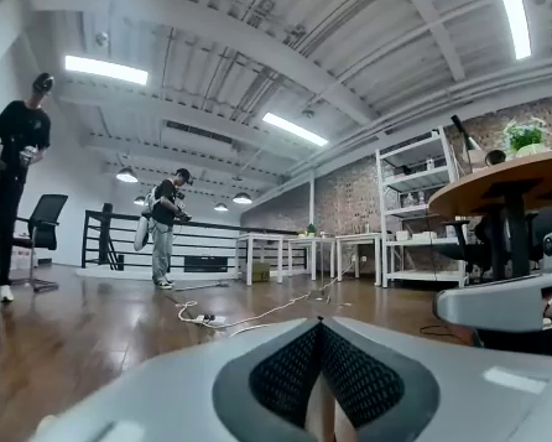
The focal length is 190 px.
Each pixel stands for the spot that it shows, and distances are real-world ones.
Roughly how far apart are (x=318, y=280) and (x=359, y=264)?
867 millimetres

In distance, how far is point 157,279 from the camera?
90.19 inches

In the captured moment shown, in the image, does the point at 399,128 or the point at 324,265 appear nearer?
the point at 399,128

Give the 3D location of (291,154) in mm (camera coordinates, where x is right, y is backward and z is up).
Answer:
(312, -4099, 1507)

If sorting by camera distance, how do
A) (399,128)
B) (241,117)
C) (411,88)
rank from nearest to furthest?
(411,88) < (399,128) < (241,117)

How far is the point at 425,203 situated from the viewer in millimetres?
1871

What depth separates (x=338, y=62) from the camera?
2.041 m

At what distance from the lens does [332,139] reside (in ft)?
12.361

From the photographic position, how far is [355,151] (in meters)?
3.586

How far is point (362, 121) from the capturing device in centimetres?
272.9

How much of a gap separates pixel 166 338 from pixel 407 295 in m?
2.104

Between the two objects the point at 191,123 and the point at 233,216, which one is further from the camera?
the point at 233,216

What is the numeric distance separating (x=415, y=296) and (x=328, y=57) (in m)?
3.160

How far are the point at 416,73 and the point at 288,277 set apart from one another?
400.2 centimetres

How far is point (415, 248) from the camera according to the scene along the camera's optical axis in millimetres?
2294

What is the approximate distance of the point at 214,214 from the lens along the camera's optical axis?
6402 mm

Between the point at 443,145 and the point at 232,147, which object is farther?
the point at 232,147

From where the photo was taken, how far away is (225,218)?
21.207 ft

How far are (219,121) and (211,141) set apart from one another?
1.623 feet

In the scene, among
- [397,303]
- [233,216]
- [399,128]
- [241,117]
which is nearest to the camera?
[397,303]

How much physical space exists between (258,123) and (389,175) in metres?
2.731

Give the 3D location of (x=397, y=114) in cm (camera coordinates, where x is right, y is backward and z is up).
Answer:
(187.4, -236.9, 177.7)

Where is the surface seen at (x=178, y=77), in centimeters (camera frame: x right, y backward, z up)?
(-162.1, -248.3, 220.5)
